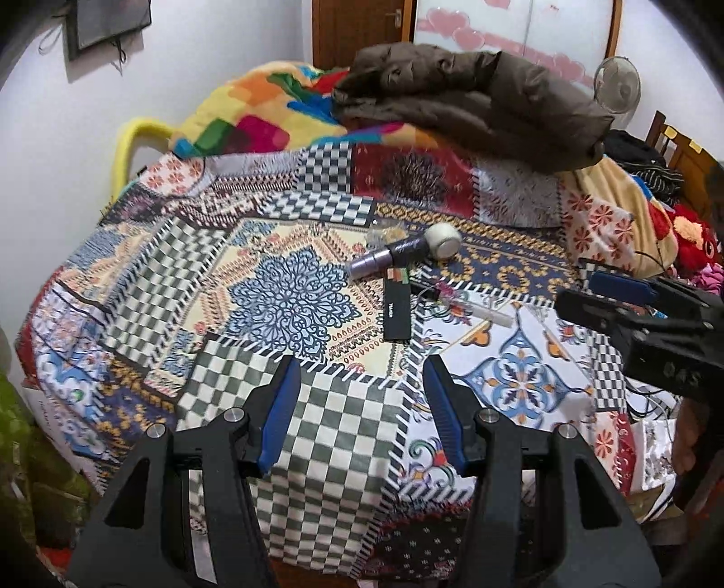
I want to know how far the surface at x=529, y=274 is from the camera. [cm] around 28.9 cm
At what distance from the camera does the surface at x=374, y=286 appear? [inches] around 10.8 in
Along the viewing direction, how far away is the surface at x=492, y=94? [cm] around 30.5 cm
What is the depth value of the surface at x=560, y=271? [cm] around 29.5 cm
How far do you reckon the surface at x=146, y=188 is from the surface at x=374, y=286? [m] around 0.560 m
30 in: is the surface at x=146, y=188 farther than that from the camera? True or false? false
